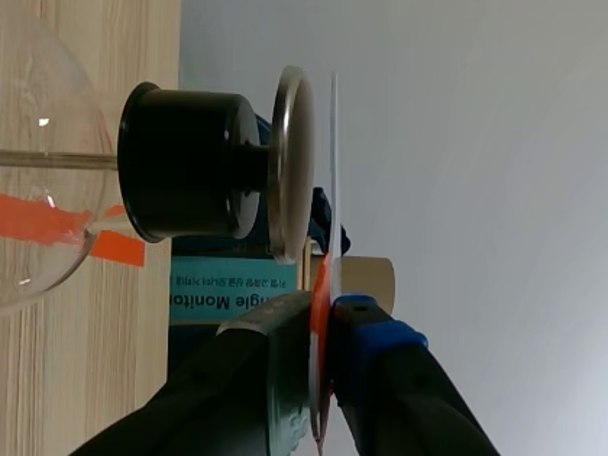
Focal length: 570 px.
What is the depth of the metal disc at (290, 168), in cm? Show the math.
Physical span ≈ 4.5 cm
Endpoints: (288, 262), (294, 67)
Apparent span = √((294 - 288)² + (262 - 67)²) = 195 px
Depth = focal length · physical span / apparent span = 570 · 4.5 / 195 = 13.2 cm
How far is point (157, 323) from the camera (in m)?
0.466
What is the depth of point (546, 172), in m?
1.001
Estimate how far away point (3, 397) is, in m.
0.268
